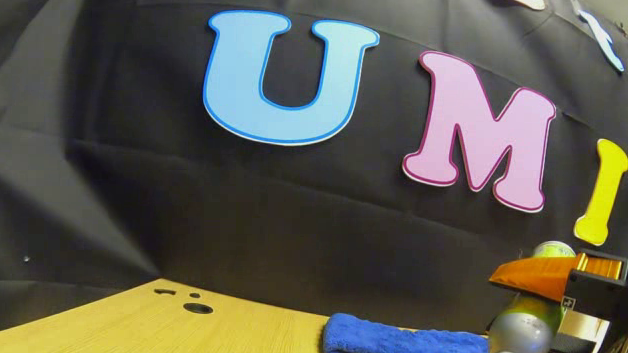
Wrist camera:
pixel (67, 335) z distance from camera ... 23.4 cm.
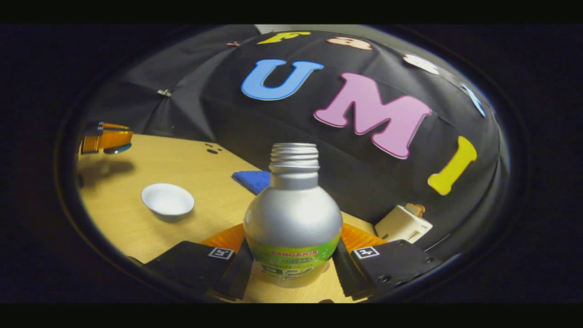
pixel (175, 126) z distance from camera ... 47.5 cm.
